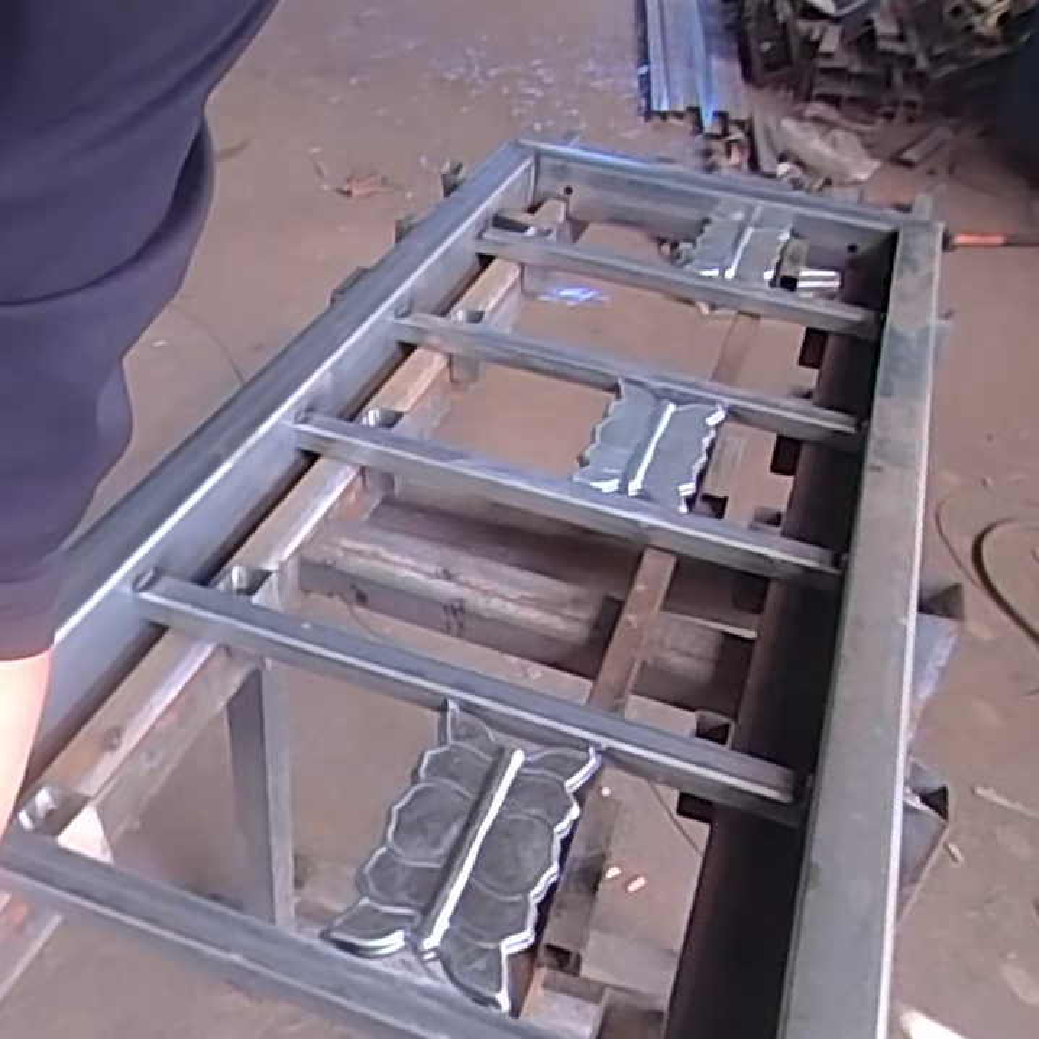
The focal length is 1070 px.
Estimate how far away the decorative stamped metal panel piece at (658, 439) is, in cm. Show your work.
Endpoints: (663, 391), (621, 495)
Real span ≈ 7.6 cm
Span in pixels = √((663 - 621)² + (495 - 391)²) = 112 px
Distance = focal length × real span / span in pixels = 1070 × 7.6 / 112 = 72.6 cm
